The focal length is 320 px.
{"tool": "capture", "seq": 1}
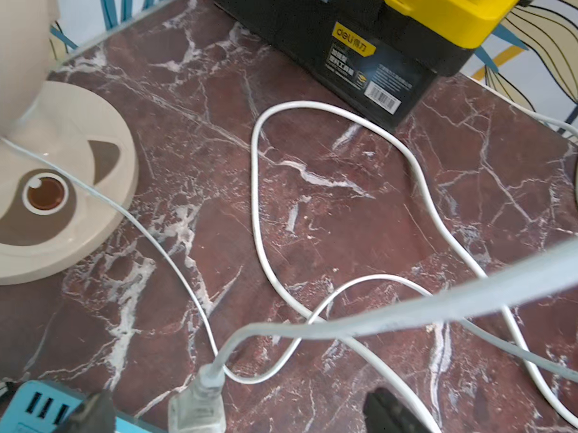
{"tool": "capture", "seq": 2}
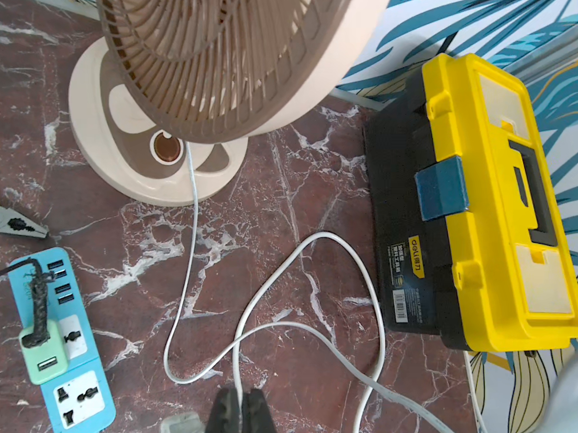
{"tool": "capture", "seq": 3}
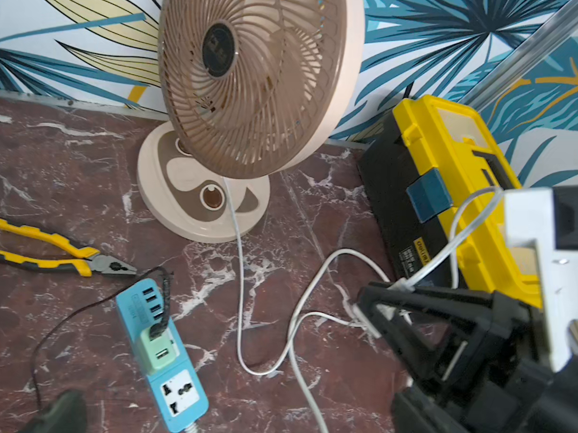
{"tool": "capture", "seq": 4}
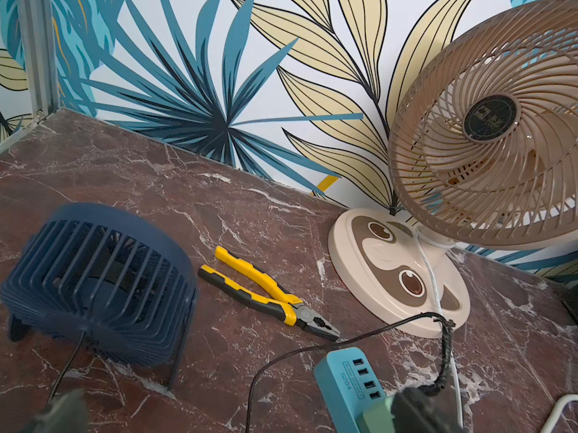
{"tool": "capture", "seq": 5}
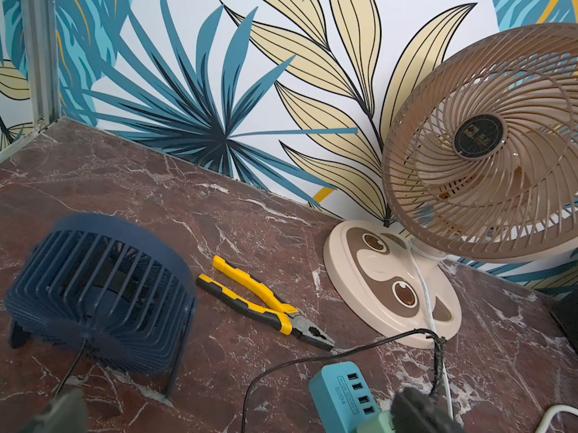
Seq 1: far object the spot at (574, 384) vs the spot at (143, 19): the spot at (143, 19)
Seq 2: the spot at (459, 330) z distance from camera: 40.0 centimetres
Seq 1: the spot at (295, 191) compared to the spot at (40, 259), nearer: the spot at (40, 259)
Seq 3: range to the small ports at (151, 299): 36.7 centimetres
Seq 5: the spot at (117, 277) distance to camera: 20.2 centimetres
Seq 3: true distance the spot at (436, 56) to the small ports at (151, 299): 64.2 centimetres
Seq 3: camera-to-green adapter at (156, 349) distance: 30.2 centimetres
